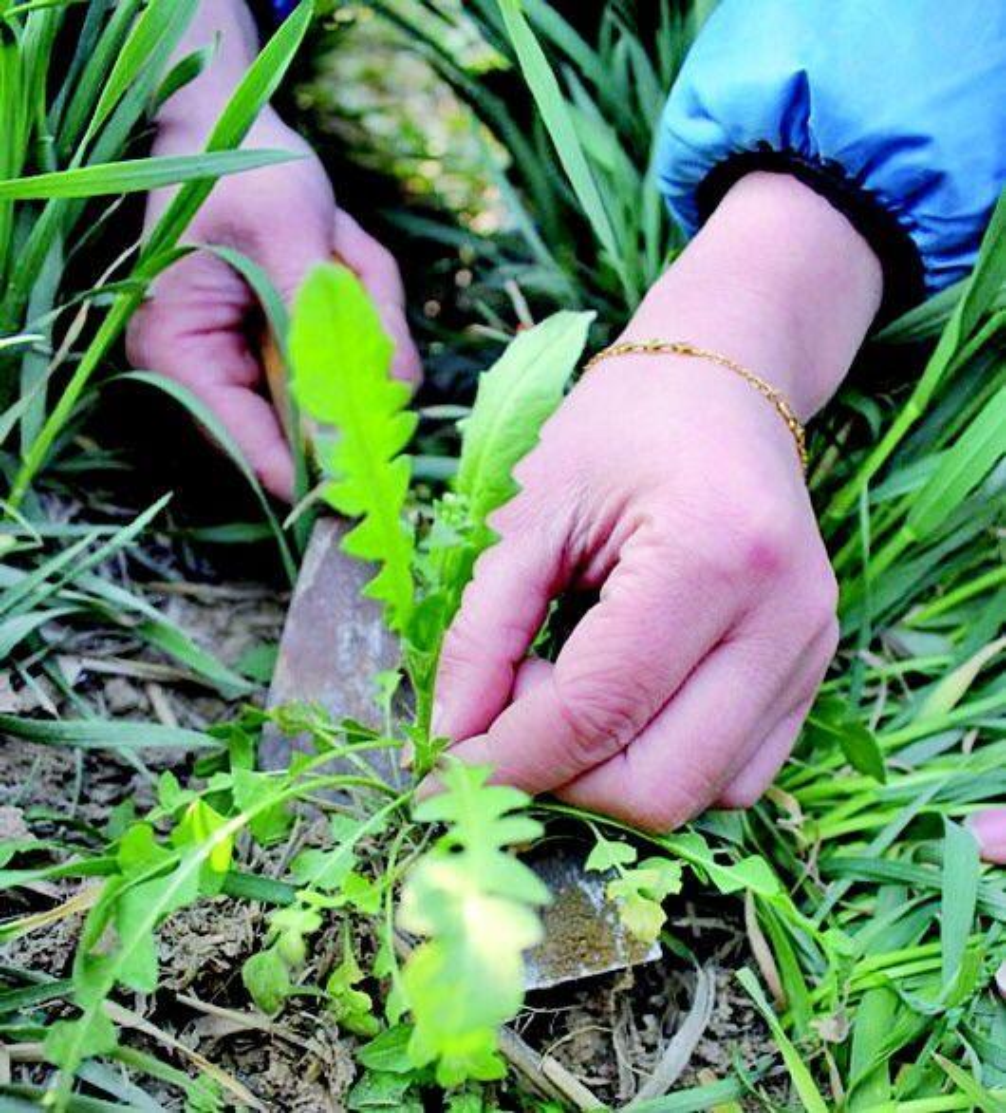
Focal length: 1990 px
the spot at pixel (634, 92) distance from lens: 0.752 m
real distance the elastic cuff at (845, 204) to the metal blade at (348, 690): 0.219 m
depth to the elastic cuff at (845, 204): 0.627 m
